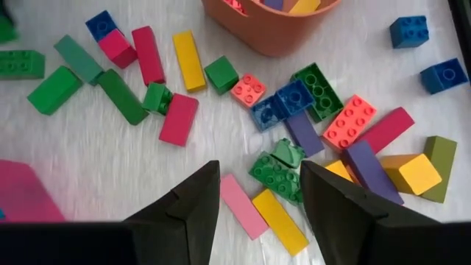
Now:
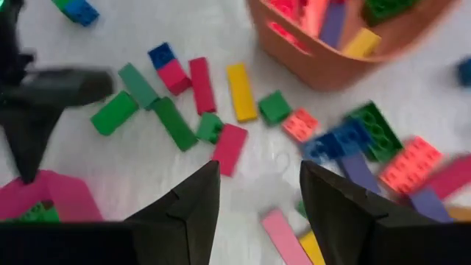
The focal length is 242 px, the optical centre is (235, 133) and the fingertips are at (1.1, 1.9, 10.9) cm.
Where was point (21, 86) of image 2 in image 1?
out of view
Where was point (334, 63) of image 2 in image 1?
[276, 25]
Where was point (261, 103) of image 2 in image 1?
[208, 70]
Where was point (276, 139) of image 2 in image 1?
[225, 106]
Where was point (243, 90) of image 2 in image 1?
[191, 59]
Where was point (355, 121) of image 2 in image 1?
[298, 82]
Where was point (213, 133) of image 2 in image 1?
[162, 103]
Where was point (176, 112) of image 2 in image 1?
[123, 86]
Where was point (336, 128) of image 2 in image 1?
[282, 91]
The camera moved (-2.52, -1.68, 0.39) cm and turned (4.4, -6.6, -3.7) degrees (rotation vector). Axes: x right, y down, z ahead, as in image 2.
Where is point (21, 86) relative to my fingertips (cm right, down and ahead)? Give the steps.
In image 1: out of view, so can't triangulate
Depth by eye ≈ 16.6 cm
Right of the camera ≈ -14.9 cm
Down from the camera ≈ -3.2 cm
From the fingertips = (right, down, depth) - fingertips = (-14.9, -3.2, 16.6) - (1.1, 1.9, 10.9) = (-16.0, -5.1, 5.7) cm
Between the fingers? no
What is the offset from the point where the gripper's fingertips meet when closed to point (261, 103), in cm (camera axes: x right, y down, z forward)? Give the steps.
In image 1: (208, 70)
Lens distortion: small
Without the rotation = (208, 70) rotated by (-4.4, 6.6, 3.7) degrees = (240, 89)
Parallax in x = 240 - 261 = -21 px
Pixels from centre = 240 - 235 = 5 px
Depth = (focal length · move right - pixels from centre · move ahead) / parallax = (242 · (-2.52) - 5 · 0.39) / (-21) = (-609.84 - 1.95) / (-21) = -611.79 / (-21) = 29.1 cm
Right of the camera = (x - centre x) · depth / focal length = (261 - 235) · 29.1 / 242 = 3.1 cm
Down from the camera = (y - centre y) · depth / focal length = (103 - 133) · 29.1 / 242 = -3.6 cm
From the fingertips = (right, down, depth) - fingertips = (3.1, -3.6, 29.1) - (1.1, 1.9, 10.9) = (2.0, -5.5, 18.2) cm
Between the fingers? no
